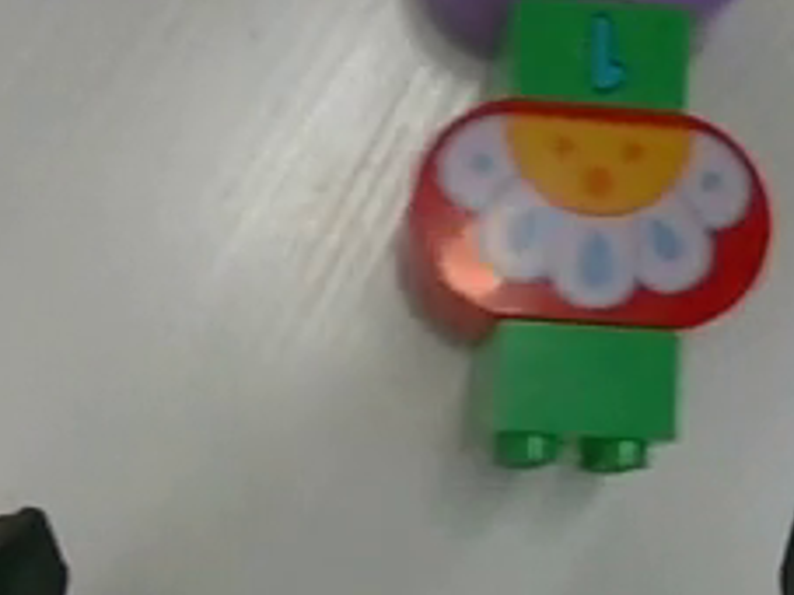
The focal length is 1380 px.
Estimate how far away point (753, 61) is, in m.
0.283
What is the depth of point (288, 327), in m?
0.273
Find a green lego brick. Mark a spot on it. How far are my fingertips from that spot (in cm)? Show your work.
Where the fingertips would meet: at (415, 547), depth ≈ 14.9 cm
Green lego brick: at (571, 50), depth ≈ 23.9 cm
Forward = object depth − fingertip depth = 23.9 − 14.9 = 9.0 cm
Right of the fingertips ≈ 2.3 cm
Down from the fingertips ≈ -7.5 cm
Straight-line distance = √(forward² + right² + down²) = √(9.0² + 2.3² + (-7.5)²) = 11.9 cm
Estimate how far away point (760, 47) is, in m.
0.283
